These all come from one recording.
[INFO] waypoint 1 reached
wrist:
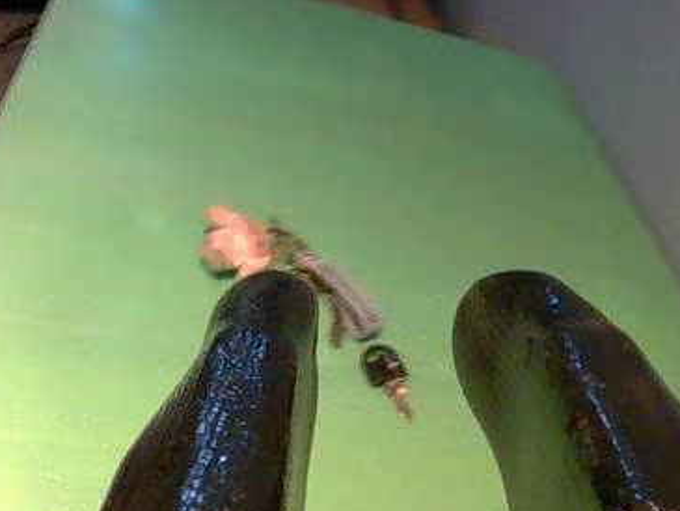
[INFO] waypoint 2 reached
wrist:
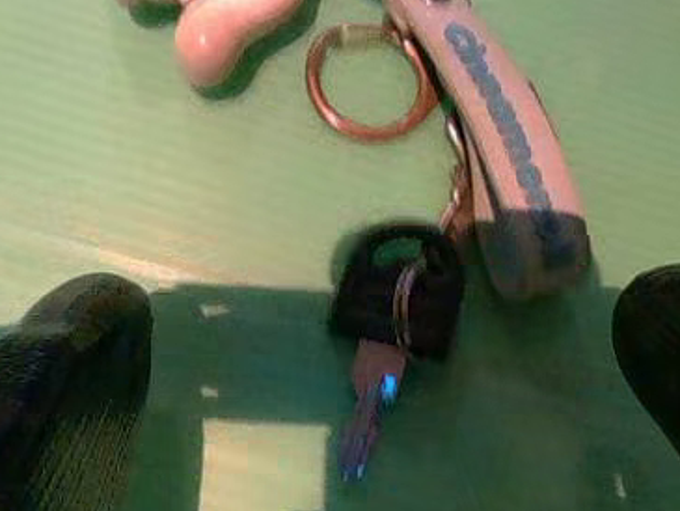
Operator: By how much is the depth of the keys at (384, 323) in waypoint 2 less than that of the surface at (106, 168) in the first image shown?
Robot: 32.6 cm
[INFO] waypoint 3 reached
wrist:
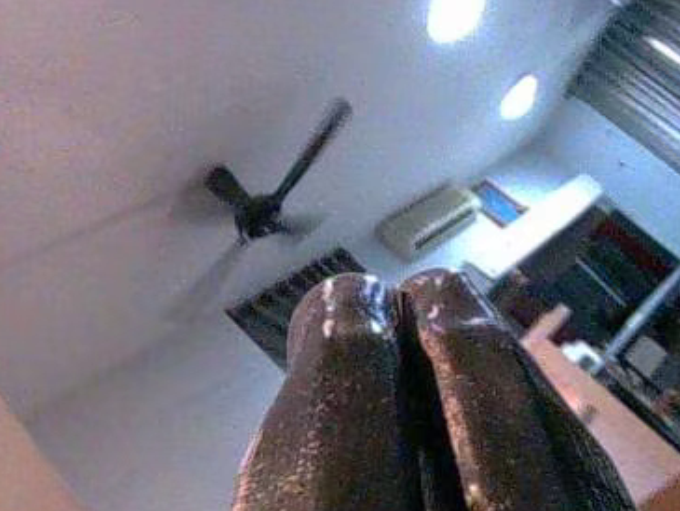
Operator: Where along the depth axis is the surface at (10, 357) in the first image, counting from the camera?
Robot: 32.8 cm
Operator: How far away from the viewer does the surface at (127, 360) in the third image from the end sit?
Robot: 34.4 cm
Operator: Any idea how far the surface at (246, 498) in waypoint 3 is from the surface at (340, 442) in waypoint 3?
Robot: 0.9 cm
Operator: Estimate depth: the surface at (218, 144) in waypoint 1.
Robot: 49.2 cm
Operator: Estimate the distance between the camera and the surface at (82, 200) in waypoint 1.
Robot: 41.5 cm
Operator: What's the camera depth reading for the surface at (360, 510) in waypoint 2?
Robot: 11.2 cm
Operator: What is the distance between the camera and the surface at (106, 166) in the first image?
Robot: 44.3 cm
